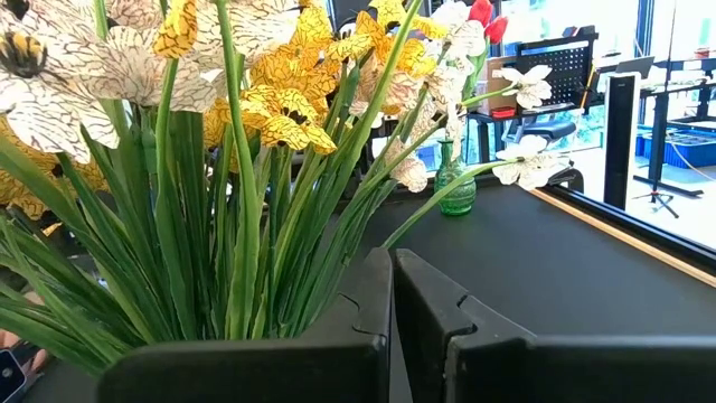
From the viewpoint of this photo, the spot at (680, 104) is 321 centimeters away.
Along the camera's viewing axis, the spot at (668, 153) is 322 centimeters out.
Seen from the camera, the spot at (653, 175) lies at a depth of 301 centimeters.
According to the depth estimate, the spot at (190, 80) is 10 centimeters from the camera.
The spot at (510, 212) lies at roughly 62 centimeters from the camera.
